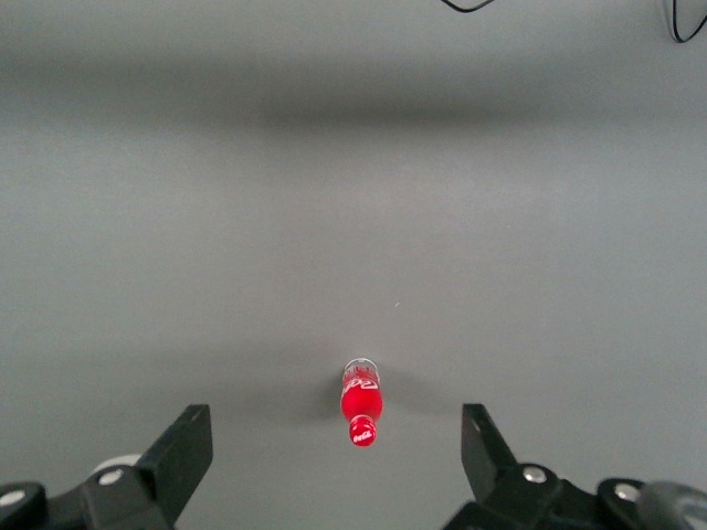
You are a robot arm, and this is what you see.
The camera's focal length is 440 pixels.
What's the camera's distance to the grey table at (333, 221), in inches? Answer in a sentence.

The z-distance from the camera to the grey table at (333, 221) is 24.5 in.

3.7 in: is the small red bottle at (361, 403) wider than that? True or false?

false

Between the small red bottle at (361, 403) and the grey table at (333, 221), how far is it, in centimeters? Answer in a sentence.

As the crow flies, the grey table at (333, 221) to the small red bottle at (361, 403) is 25.0 cm.

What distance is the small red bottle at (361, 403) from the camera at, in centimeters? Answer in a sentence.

The camera is separated from the small red bottle at (361, 403) by 52.9 cm.

